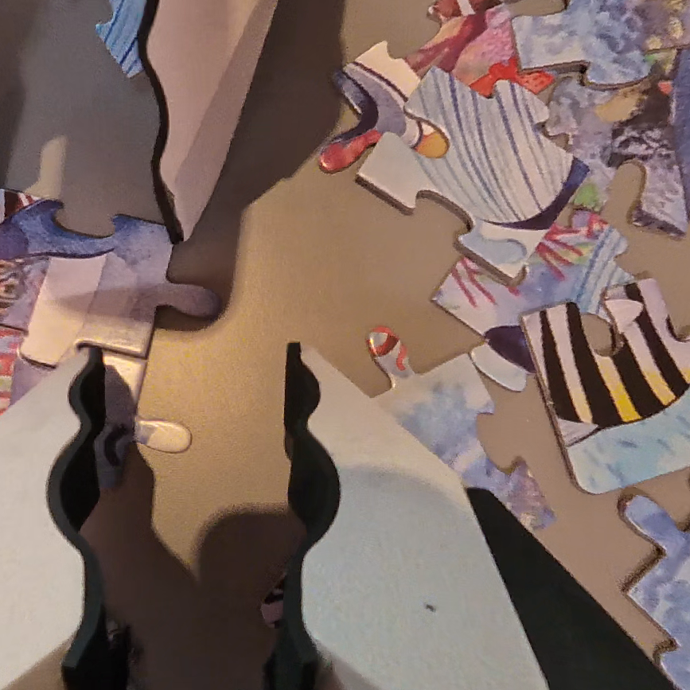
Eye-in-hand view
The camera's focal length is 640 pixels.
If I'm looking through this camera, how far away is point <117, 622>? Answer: 14.2 centimeters.
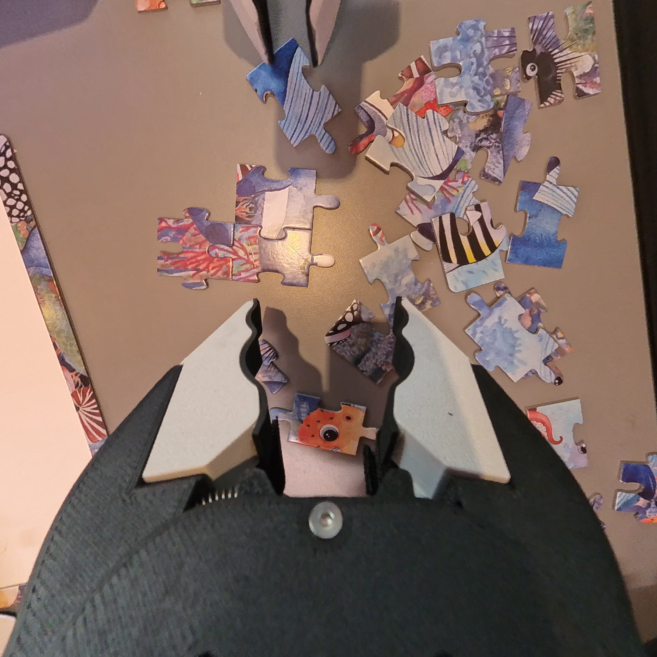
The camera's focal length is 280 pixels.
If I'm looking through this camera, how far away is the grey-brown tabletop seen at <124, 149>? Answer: 16.3 centimeters.
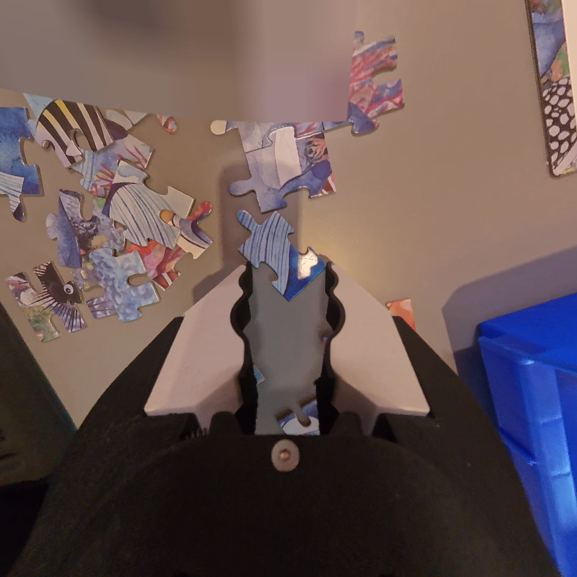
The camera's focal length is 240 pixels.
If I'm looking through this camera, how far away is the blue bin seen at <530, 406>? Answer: 11.5 centimeters.
